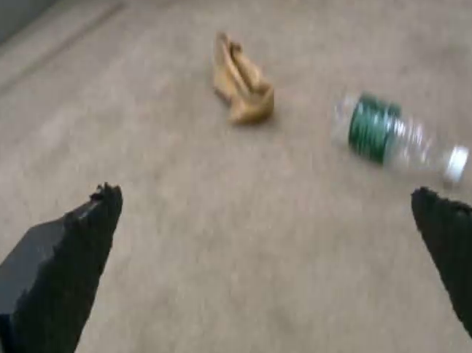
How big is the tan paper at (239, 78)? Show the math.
True size ~ 16.9 cm
Opposite edges: (217, 33), (260, 122)
Apparent size = sqrt((260 - 217)**2 + (122 - 33)**2) = 99 px
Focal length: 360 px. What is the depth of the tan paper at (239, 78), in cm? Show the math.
Distance = focal length * true size / apparent size = 360 * 16.9 / 99 = 61.5 cm
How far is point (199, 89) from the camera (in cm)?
68.0
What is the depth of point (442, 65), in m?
0.653
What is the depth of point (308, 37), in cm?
77.9
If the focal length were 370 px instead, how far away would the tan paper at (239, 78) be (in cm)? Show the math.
Distance = focal length * true size / apparent size = 370 * 16.9 / 99 = 63.2 cm
